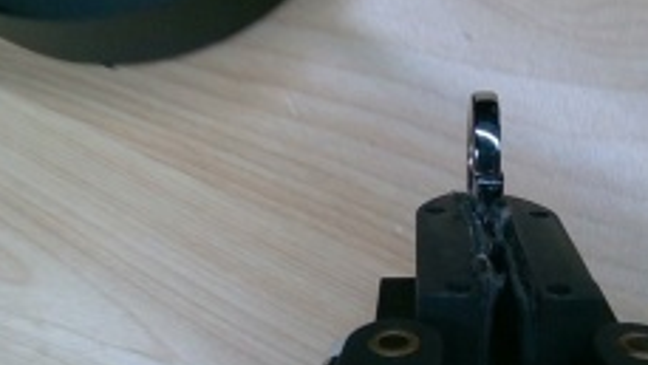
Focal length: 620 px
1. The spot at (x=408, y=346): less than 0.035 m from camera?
Nope.
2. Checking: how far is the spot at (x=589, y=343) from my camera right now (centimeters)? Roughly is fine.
7 cm.
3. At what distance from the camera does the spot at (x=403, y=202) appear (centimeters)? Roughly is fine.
18 cm.
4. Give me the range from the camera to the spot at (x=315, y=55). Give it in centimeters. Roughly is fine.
19 cm.
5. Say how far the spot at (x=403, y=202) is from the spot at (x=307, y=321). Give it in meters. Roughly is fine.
0.04 m.
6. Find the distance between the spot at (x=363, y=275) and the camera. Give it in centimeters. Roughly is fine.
18 cm.
